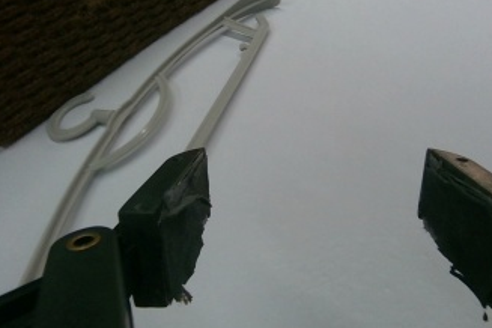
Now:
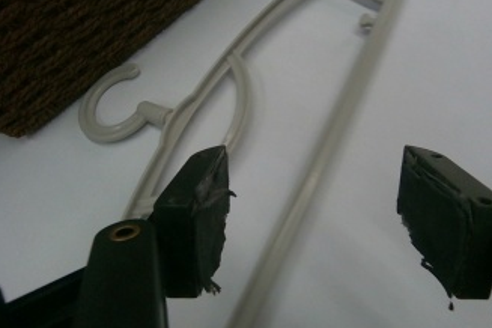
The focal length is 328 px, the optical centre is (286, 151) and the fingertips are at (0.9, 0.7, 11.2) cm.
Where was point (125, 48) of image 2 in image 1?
[83, 82]
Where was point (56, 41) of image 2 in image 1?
[34, 73]
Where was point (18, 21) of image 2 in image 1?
[10, 58]
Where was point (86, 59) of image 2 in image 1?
[54, 88]
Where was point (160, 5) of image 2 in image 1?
[108, 53]
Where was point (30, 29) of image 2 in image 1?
[17, 64]
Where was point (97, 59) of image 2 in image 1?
[62, 88]
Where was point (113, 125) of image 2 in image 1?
[72, 127]
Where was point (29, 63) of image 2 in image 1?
[13, 88]
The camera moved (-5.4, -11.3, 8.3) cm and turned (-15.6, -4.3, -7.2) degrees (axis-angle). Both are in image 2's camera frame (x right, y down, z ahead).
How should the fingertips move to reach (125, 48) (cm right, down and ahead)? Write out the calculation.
Match in image 1: (83, 82)
Lens distortion: small
With the camera's turn undone = (83, 82) rotated by (15.6, 4.3, 7.2) degrees = (112, -40)
Shift in y = -40 - 48 = -88 px
Pixels from centre = -40 - 151 = -191 px
Depth = (focal length * move down - pixels from centre * move ahead) / shift = (328 * (-11.3) - (-191) * 8.3) / (-88) = (-3706.4 - (-1585.3)) / (-88) = -2121.1 / (-88) = 24.1 cm
Right of the camera = (x - centre x) * depth / focal length = (125 - 286) * 24.1 / 328 = -11.8 cm
Down from the camera = (y - centre y) * depth / focal length = (48 - 151) * 24.1 / 328 = -7.6 cm
Offset = (right, down, depth) - fingertips = (-11.8, -7.6, 24.1) - (0.9, 0.7, 11.2) = (-12.7, -8.3, 12.9) cm
Between the fingers? no
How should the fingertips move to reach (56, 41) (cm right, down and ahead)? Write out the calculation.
Match in image 1: (34, 73)
Lens distortion: small
With the camera's turn undone = (34, 73) rotated by (15.6, 4.3, 7.2) degrees = (62, -56)
Shift in y = -56 - 41 = -97 px
Pixels from centre = -56 - 151 = -207 px
Depth = (focal length * move down - pixels from centre * move ahead) / shift = (328 * (-11.3) - (-207) * 8.3) / (-97) = (-3706.4 - (-1718.1)) / (-97) = -1988.3 / (-97) = 20.5 cm
Right of the camera: about -14.6 cm
Down from the camera: about -7.0 cm
Offset = (right, down, depth) - fingertips = (-14.6, -7.0, 20.5) - (0.9, 0.7, 11.2) = (-15.5, -7.7, 9.3) cm
Between the fingers? no
